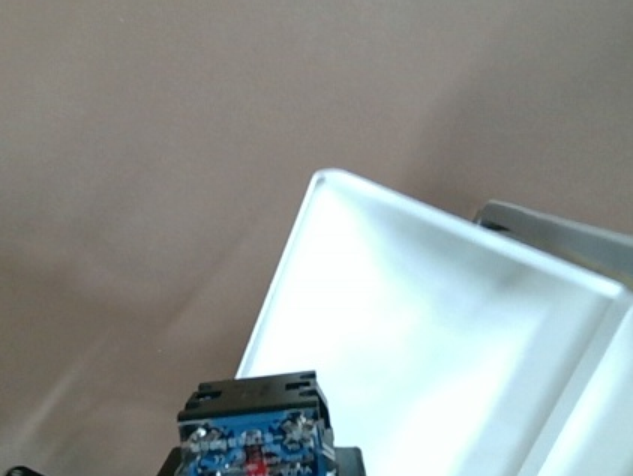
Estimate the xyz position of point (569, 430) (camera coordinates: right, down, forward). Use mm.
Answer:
(108, 82, 246)

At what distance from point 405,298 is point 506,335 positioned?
0.048 m

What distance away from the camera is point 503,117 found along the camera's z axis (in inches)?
15.56

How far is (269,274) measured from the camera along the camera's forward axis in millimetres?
419

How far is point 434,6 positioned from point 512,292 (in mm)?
218

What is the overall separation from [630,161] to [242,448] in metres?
0.364

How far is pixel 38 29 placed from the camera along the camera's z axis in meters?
0.393

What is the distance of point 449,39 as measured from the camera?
388 mm

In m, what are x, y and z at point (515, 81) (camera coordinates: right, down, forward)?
(0.131, -0.103, 0.391)

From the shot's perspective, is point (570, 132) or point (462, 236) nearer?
point (462, 236)

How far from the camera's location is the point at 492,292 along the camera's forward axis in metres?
0.255

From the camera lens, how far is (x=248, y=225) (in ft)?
1.353

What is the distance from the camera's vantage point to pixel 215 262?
418 millimetres

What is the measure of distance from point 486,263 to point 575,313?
0.043 m

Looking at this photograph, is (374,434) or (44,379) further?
(44,379)

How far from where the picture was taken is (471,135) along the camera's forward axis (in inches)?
15.66

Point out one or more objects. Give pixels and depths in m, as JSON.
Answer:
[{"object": "white drawer tray", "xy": [450, 370], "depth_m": 0.271}]
